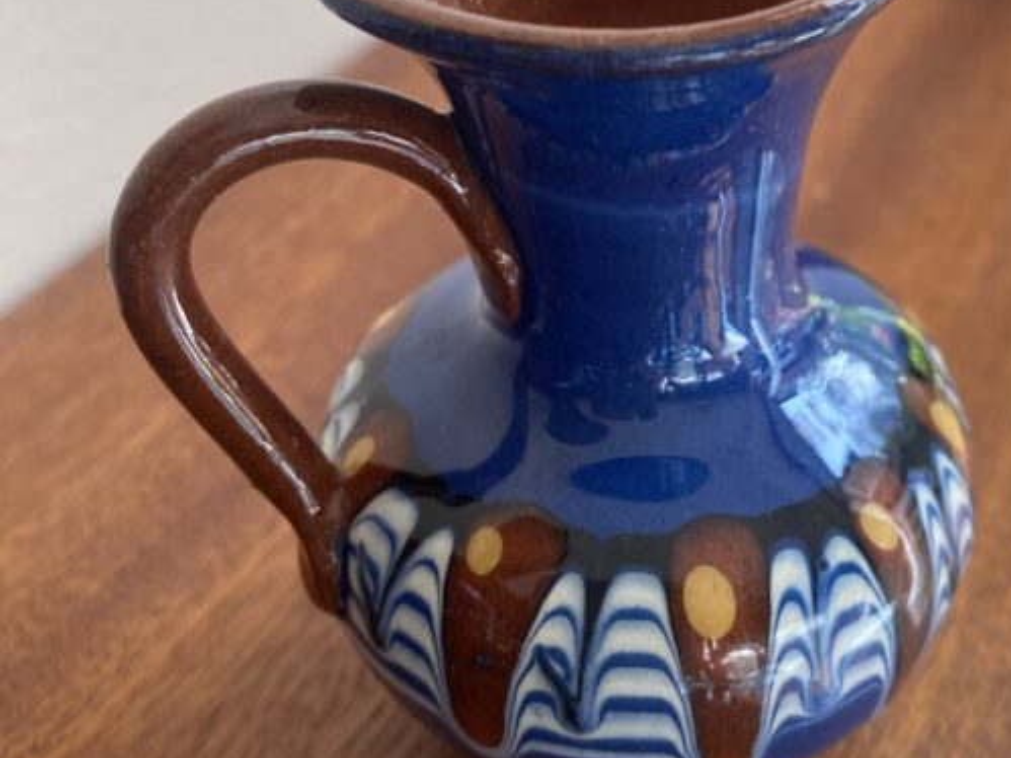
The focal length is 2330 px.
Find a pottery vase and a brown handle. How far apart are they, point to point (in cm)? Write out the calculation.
Pottery vase: pixel (606, 307), depth ≈ 25.3 cm
Brown handle: pixel (191, 319), depth ≈ 25.0 cm
Difference across the image ≈ 4.5 cm
Depth difference = 25.3 − 25.0 = 0.3 cm
Distance = √(difference across the image² + depth difference²) = √(4.5² + 0.3²) = 4.5 cm
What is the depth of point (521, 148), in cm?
24.4
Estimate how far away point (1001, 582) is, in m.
0.30
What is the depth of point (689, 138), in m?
0.24
